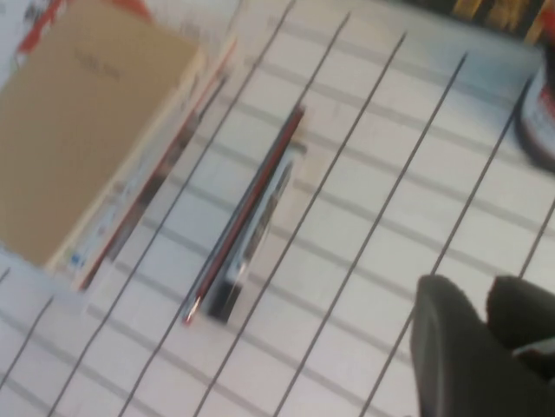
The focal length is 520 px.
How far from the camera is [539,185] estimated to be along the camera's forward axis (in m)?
0.346

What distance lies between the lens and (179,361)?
1.214ft

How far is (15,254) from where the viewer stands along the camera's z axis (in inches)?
15.41

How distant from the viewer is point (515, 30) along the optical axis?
345mm

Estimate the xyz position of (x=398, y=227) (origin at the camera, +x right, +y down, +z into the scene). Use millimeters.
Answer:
(88, 9, 360)

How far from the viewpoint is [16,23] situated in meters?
0.484

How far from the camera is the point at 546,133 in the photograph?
31.1 centimetres

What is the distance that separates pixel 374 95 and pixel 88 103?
8.73 inches

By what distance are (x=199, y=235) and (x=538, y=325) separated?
0.312 metres

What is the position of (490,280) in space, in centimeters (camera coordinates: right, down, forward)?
(14.0, 4.2, 33.8)

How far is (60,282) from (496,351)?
0.358m

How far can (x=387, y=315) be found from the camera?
1.136 ft

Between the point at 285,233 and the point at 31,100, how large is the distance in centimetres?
23.7

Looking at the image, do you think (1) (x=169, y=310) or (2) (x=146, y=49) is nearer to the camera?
(1) (x=169, y=310)

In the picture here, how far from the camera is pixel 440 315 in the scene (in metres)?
0.094

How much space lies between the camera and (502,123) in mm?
363

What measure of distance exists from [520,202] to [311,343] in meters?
0.165

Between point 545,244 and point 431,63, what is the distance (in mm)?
150

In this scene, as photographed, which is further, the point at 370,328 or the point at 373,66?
the point at 373,66

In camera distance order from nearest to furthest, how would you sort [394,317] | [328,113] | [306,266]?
[394,317]
[306,266]
[328,113]

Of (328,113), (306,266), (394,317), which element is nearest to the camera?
(394,317)

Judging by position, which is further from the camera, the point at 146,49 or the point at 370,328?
the point at 146,49

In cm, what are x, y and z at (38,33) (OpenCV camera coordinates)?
(-20.3, -15.9, 46.2)
